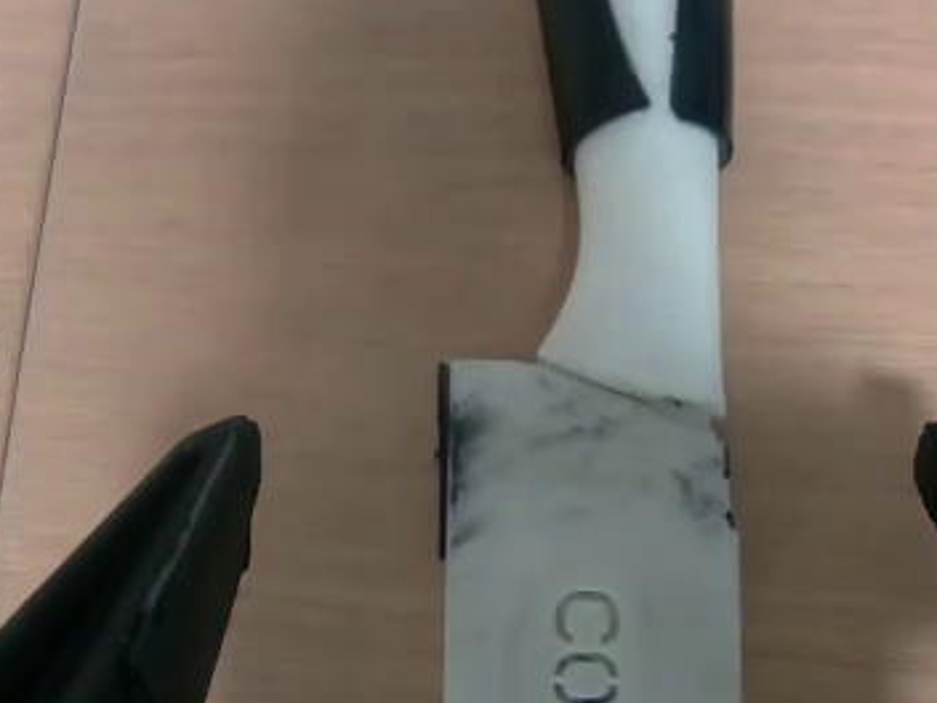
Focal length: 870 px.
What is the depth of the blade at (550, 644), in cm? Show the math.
True size ≈ 4.2 cm
Edge pixels: (448, 644), (738, 644)
Size in pixels = 738 - 448 = 290 px
Depth = focal length * true size / size in pixels = 870 * 4.2 / 290 = 12.6 cm
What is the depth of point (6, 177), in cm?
17.1
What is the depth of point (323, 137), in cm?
17.2
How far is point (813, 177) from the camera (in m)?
0.17
